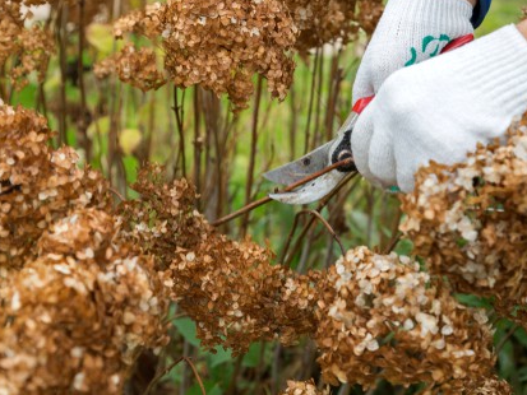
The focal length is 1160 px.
Does the camera see the glove cuff at (x=512, y=71) from a shorter distance than the spot at pixel (x=439, y=4)? Yes or no? -> Yes.
How far is the red pruner handle at (x=444, y=50) from where the picture was taken? Give it in millimetres. -> 1010
Which is closer to where the photo was taken from, the spot at pixel (x=420, y=221) or the beige flower cluster at (x=218, y=272)? -> spot at pixel (x=420, y=221)
How far back from the lens is the spot at pixel (x=526, y=200)? Give it in millimetres. -> 767
From the camera, how far is the pruning shears? Give it in millimetres. -> 974
